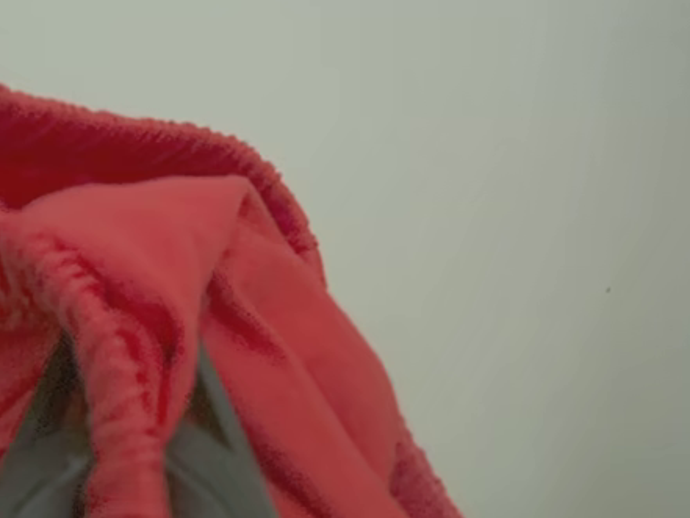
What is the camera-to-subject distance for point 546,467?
0.675 metres

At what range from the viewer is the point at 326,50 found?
463 mm

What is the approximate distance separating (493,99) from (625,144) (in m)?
0.137

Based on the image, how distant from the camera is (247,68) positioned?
43.3 centimetres

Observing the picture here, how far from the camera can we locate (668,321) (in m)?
0.721

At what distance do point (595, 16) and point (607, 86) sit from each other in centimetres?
5.1

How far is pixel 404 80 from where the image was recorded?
1.648 feet

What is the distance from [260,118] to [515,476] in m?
0.375

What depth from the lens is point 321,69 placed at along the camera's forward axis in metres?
0.464

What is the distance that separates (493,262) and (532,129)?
0.093 metres

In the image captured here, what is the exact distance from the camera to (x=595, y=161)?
62.3 centimetres

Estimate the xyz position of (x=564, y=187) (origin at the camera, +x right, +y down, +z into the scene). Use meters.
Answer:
(0.147, -0.049, 0.608)

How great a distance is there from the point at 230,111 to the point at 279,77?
0.037 metres

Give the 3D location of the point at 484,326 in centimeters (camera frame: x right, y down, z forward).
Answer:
(9.4, 4.9, 59.2)

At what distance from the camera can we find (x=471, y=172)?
1.811ft

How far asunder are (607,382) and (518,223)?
18.7cm

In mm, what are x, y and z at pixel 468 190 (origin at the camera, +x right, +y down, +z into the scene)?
(77, -44, 553)

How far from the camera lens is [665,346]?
2.388ft
